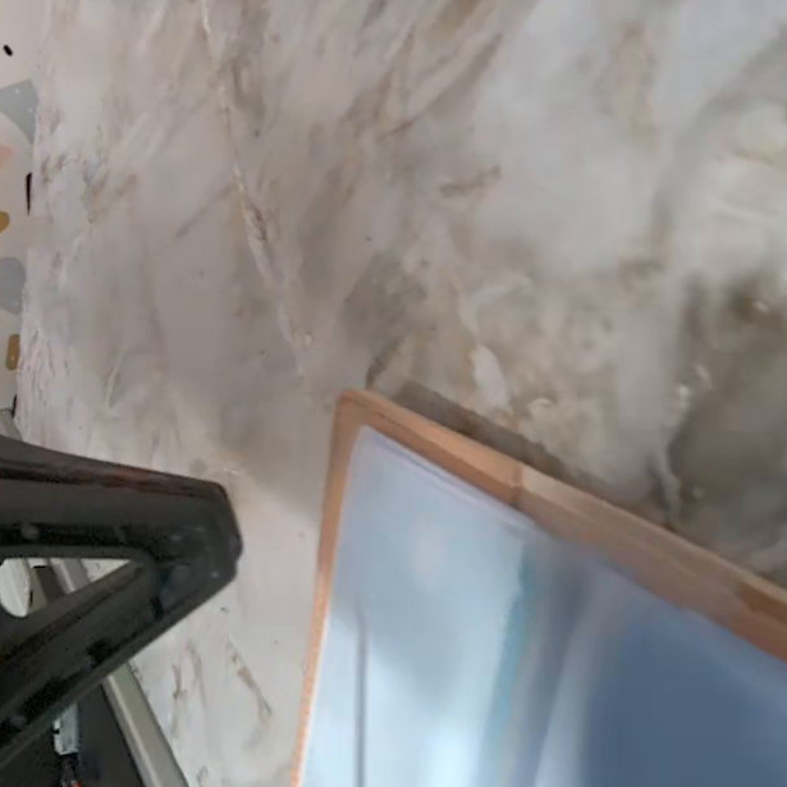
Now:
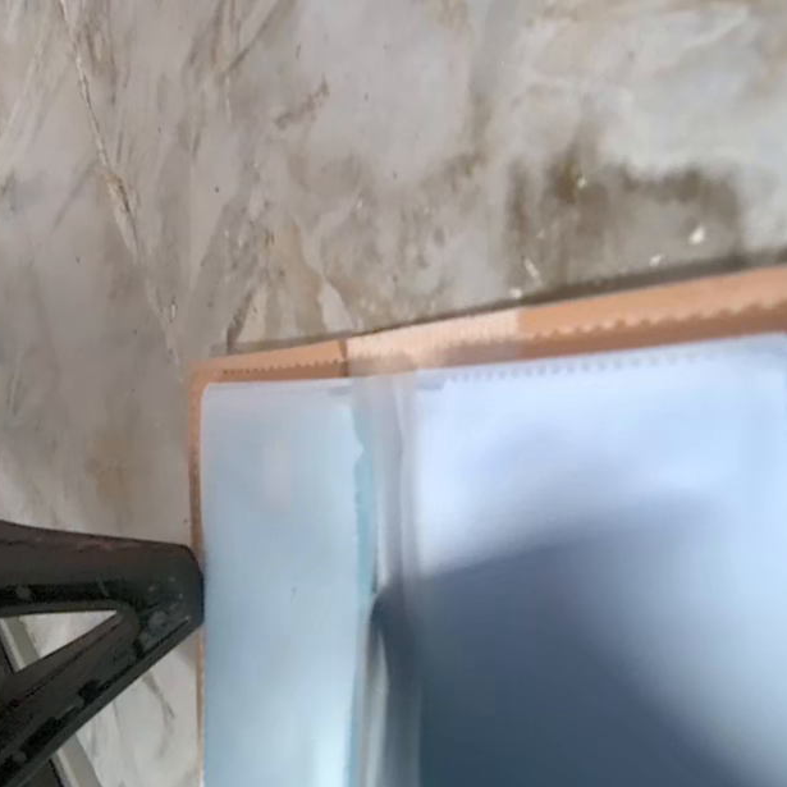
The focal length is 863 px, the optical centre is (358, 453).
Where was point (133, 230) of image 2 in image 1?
[269, 258]
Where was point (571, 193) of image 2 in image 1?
[749, 314]
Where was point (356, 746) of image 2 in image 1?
[482, 766]
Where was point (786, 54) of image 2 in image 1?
out of view
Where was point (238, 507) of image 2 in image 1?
[373, 534]
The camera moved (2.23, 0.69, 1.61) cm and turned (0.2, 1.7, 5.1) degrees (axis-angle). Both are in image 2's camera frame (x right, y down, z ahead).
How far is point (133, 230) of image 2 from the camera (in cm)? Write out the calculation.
In image 1: (269, 258)
Lens distortion: small, but non-square pixels can throw off triangulation
Depth by eye ≈ 22.8 cm
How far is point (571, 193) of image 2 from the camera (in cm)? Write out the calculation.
In image 1: (749, 314)
Lens distortion: small, but non-square pixels can throw off triangulation
Depth by eye ≈ 10.1 cm
